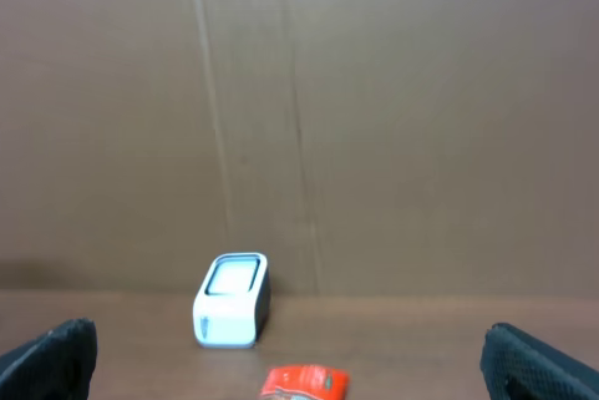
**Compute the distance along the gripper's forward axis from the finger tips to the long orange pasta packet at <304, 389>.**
Roughly 0.202m

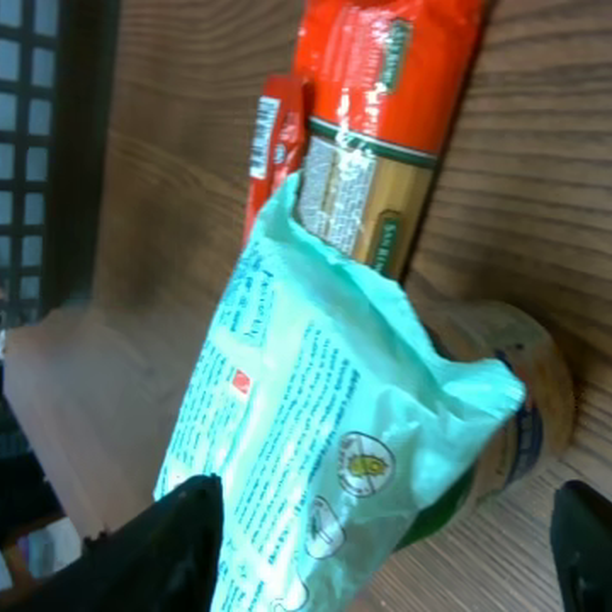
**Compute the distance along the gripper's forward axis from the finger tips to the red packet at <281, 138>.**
Roughly 0.155m

